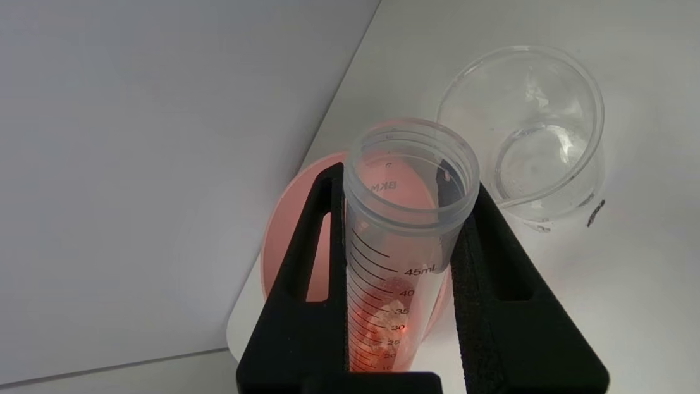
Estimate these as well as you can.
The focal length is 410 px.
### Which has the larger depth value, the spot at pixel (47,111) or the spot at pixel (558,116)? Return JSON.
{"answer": "spot at pixel (558,116)"}

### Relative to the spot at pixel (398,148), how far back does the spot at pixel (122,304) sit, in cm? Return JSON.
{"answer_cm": 22}

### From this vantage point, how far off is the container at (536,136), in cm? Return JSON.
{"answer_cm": 29}

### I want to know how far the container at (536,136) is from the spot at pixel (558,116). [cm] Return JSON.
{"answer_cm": 2}

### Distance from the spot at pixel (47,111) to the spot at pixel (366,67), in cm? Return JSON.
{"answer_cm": 26}

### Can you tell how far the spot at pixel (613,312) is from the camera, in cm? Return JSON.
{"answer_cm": 25}

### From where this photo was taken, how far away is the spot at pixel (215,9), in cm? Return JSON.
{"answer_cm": 28}

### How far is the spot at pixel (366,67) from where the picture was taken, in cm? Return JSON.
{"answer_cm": 39}

